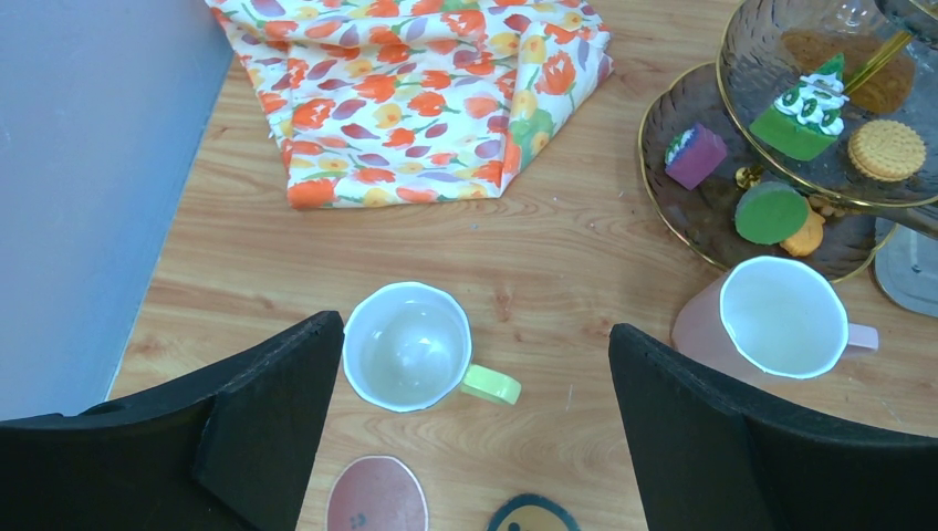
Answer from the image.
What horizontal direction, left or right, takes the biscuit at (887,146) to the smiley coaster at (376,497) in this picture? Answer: Left
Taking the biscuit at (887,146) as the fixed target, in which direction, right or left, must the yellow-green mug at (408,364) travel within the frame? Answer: Right
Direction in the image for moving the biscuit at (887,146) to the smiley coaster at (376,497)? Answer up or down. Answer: Down
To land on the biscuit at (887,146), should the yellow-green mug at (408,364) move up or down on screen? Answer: Up
